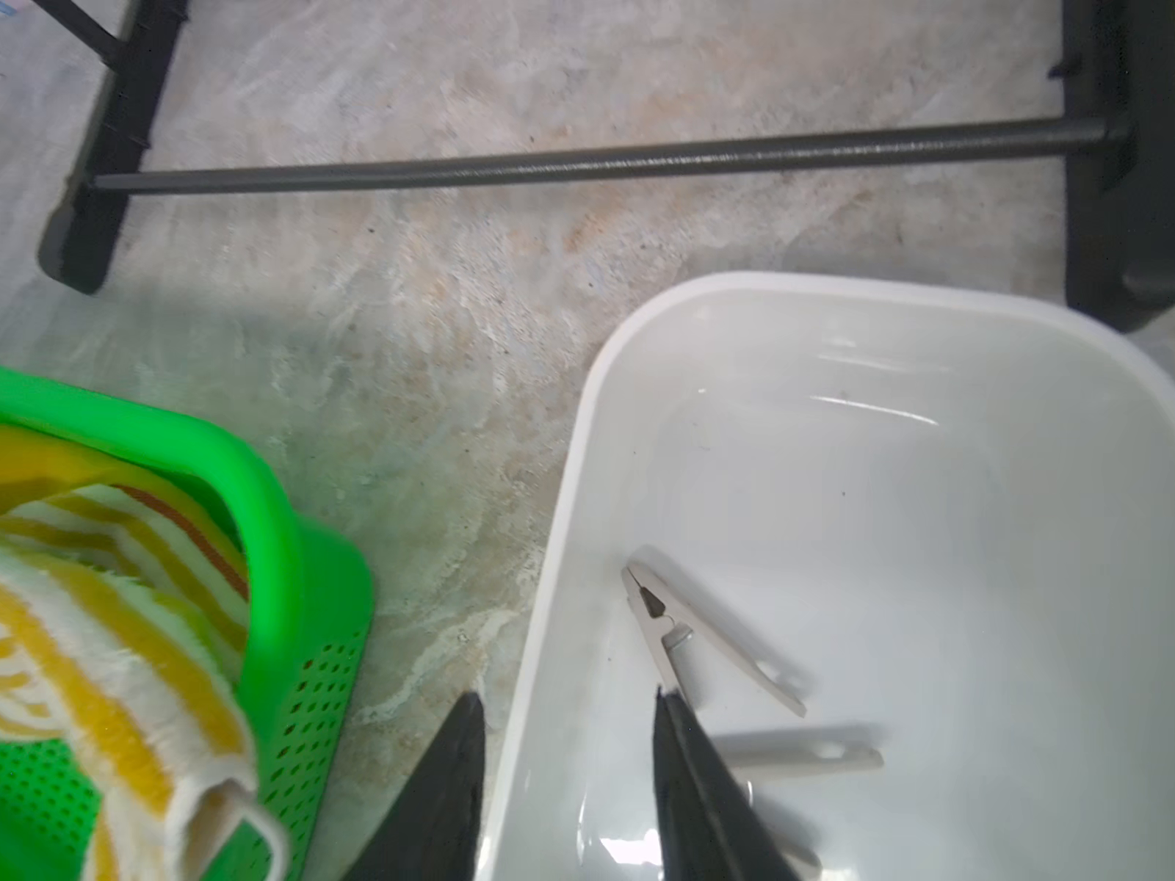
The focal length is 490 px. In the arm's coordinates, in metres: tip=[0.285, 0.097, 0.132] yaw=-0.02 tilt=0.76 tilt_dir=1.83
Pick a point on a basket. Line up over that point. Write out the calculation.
Basket: at (1, 802)
Going straight down, the gripper lands at: (651, 650)
Offset right in the picture: about -0.357 m
Offset up in the picture: about -0.088 m
Picture right, in the arm's axes = (cos(yaw), sin(yaw)) = (cos(-0.02), sin(-0.02)) = (1.000, -0.020)
Picture up, in the arm's axes = (-sin(yaw), cos(yaw)) = (0.020, 1.000)
Move = offset right * picture right + offset up * picture up = -0.357 * (1.000, -0.020) + (-0.088) * (0.020, 1.000) = (-0.359, -0.081) m
Goal = tip + move = (0.285, 0.097) + (-0.359, -0.081) = (-0.074, 0.016) m
Distance to move = sqrt((-0.359)^2 + (-0.081)^2) = 0.368 m
Already lined up (within 0.02 m)? 0.368 >= 0.02, so no
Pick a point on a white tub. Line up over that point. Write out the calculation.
White tub: at (916, 475)
Going straight down, the gripper lands at: (651, 650)
Offset right in the picture: about 0.103 m
Offset up in the picture: about 0.062 m
Picture right, in the arm's axes = (cos(yaw), sin(yaw)) = (cos(-0.02), sin(-0.02)) = (1.000, -0.020)
Picture up, in the arm's axes = (-sin(yaw), cos(yaw)) = (0.020, 1.000)
Move = offset right * picture right + offset up * picture up = 0.103 * (1.000, -0.020) + 0.062 * (0.020, 1.000) = (0.104, 0.060) m
Goal = tip + move = (0.285, 0.097) + (0.104, 0.060) = (0.389, 0.157) m
Distance to move = sqrt(0.104^2 + 0.060^2) = 0.120 m
Already lined up (within 0.02 m)? 0.120 >= 0.02, so no
